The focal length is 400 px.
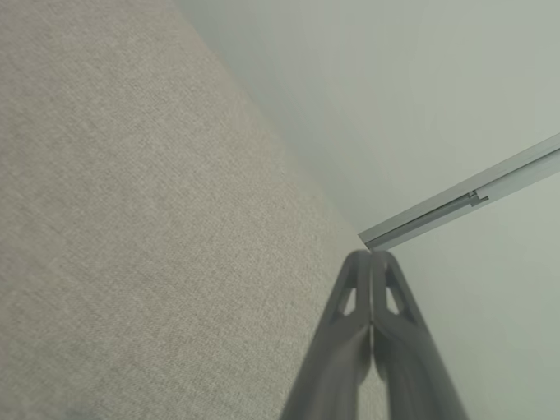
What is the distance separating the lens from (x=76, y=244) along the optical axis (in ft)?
0.64

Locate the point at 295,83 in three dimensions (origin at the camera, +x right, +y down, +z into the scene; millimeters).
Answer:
(25, -200, 655)

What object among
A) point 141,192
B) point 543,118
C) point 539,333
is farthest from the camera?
point 539,333

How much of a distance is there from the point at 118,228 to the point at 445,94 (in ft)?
1.81

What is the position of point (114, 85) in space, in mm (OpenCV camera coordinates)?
(-92, -71, 256)

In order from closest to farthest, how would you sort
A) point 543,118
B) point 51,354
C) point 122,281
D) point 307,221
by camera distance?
point 51,354, point 122,281, point 307,221, point 543,118

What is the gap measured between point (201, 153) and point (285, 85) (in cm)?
41.0

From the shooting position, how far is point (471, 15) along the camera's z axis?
0.54 metres

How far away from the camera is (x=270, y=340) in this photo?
0.25 metres

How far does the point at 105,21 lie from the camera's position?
28.0 centimetres

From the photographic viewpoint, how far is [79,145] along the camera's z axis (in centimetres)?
21.8

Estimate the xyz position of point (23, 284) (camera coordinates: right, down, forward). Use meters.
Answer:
(-0.093, 0.028, 0.173)

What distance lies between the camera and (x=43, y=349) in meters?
0.17

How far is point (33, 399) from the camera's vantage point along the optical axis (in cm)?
15.9

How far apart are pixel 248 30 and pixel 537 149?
0.51 metres

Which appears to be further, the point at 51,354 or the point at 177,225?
the point at 177,225

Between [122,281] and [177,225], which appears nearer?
[122,281]

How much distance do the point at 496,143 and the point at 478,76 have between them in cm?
12.4

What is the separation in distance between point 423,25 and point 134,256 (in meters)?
0.53

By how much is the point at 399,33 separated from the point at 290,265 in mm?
439

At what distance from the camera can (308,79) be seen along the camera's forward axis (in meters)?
0.65

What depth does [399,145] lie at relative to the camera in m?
0.68

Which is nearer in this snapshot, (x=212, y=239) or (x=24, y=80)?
(x=24, y=80)
